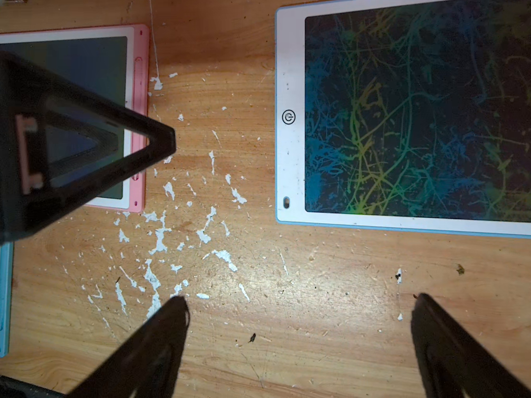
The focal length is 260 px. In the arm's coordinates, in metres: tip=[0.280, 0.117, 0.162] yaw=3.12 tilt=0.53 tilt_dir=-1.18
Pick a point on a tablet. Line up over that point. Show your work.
Tablet: at (468, 104)
Going straight down, the gripper lands at: (340, 225)
Gap right in the picture: about 0.103 m
Gap up in the picture: about 0.098 m
Picture right, in the arm's axes = (cos(yaw), sin(yaw)) = (cos(3.12), sin(3.12)) = (-1.000, 0.022)
Picture up, in the arm's axes = (-sin(yaw), cos(yaw)) = (-0.022, -1.000)
Move = gap right * picture right + gap up * picture up = 0.103 * (-1.000, 0.022) + 0.098 * (-0.022, -1.000) = (-0.105, -0.096) m
Goal = tip + move = (0.280, 0.117) + (-0.105, -0.096) = (0.175, 0.021) m
Length of the move = sqrt((-0.105)^2 + (-0.096)^2) = 0.142 m
Lined up to begin with (within 0.02 m)? 0.142 >= 0.02, so no
